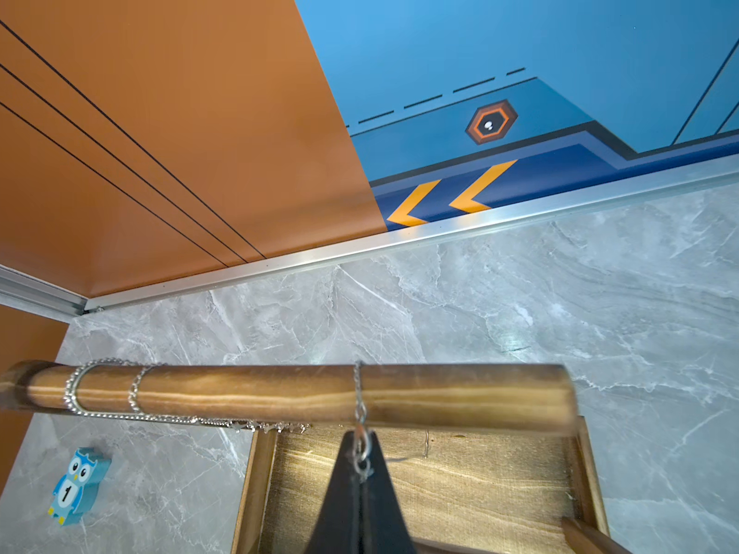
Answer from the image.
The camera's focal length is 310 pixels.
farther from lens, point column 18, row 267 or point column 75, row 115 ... Point column 18, row 267.
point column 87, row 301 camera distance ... 58.1 cm.
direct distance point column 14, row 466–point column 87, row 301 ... 25.6 cm.
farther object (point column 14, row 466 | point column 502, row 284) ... Point column 14, row 466.
